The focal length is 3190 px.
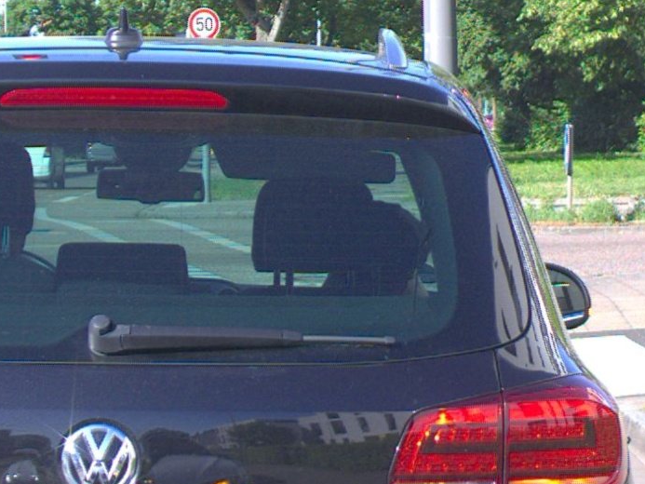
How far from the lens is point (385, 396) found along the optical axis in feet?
15.8

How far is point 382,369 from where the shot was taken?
187 inches

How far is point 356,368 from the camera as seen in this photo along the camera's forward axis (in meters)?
4.74

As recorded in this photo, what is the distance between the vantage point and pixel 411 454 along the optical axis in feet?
15.6

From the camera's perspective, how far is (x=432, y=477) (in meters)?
4.76

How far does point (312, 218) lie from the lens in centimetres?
486

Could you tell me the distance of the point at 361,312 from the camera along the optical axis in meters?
4.81

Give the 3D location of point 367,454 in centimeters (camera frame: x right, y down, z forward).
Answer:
(6, 31, 467)

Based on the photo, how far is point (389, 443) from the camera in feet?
15.4

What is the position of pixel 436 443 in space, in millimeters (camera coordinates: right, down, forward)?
(169, 295, 4718)

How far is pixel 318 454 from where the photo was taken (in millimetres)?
4656
